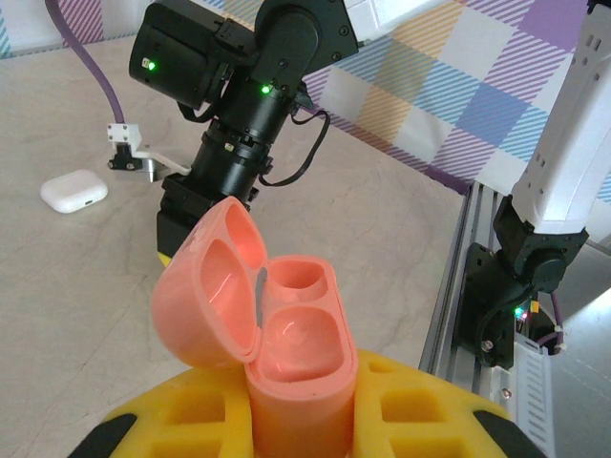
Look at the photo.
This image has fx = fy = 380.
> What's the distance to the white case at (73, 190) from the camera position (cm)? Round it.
39 centimeters
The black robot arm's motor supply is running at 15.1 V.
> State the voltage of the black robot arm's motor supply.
The black robot arm's motor supply is running at 15.1 V.
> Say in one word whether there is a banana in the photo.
No
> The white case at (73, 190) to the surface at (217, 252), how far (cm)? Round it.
39 centimeters
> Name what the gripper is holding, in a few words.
An open pink earbud case
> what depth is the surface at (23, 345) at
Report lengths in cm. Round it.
29 centimeters
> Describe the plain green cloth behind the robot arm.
The cloth behind the robot arm isn't plain green; it has a multicolored checked pattern with striped squares.
